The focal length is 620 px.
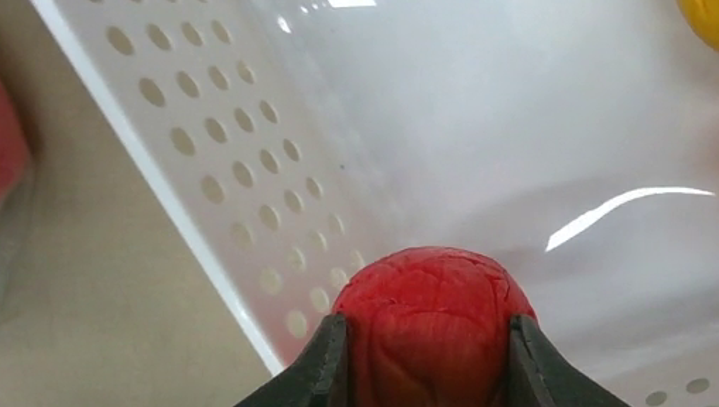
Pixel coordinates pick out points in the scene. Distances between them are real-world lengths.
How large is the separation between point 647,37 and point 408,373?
0.133 m

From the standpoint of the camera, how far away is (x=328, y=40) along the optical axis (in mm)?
223

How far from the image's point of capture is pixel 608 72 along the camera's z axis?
0.194 meters

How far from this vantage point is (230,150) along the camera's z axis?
7.44 inches

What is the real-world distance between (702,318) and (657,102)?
0.080 m

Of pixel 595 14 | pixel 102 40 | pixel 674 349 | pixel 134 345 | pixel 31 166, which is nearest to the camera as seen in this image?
pixel 102 40

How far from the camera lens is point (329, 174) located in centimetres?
22.8

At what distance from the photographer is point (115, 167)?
0.271m

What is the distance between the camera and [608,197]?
20.4cm

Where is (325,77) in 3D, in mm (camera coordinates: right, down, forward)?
(-11, -45, 227)

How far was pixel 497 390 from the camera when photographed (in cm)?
13.3

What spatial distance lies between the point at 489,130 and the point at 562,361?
0.117m

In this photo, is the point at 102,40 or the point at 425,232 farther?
the point at 425,232

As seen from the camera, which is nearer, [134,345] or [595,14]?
[595,14]

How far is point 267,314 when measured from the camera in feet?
0.551

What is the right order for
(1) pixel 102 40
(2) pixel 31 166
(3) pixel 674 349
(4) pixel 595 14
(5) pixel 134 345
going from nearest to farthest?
(1) pixel 102 40 < (4) pixel 595 14 < (3) pixel 674 349 < (2) pixel 31 166 < (5) pixel 134 345

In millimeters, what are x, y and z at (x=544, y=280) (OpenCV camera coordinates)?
(69, 29, 221)

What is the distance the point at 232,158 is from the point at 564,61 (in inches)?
4.33

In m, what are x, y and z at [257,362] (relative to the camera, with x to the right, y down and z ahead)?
(-0.044, 0.071, 0.277)

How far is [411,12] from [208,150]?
3.28 inches

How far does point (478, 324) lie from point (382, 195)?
10.5cm

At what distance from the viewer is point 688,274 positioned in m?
0.202

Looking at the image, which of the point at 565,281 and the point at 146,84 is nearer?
the point at 146,84
